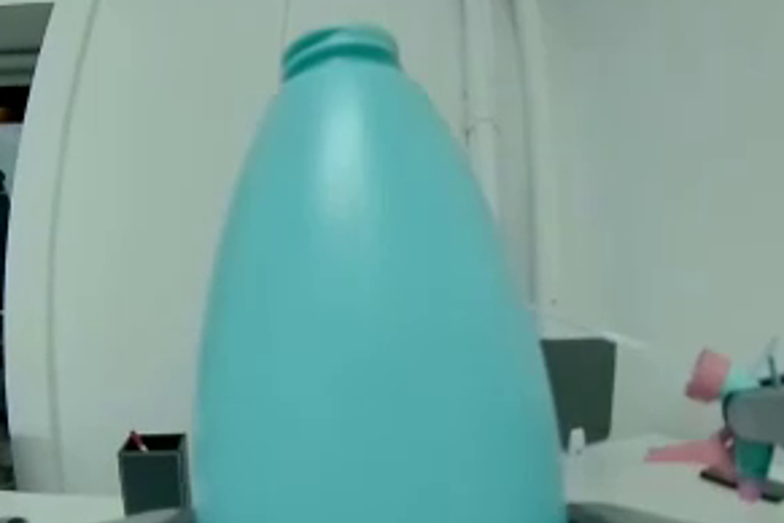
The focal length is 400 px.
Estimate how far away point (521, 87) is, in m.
1.10
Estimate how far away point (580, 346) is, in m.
0.78
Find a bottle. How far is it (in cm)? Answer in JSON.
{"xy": [378, 446], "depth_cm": 5.2}
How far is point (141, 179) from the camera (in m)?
0.77
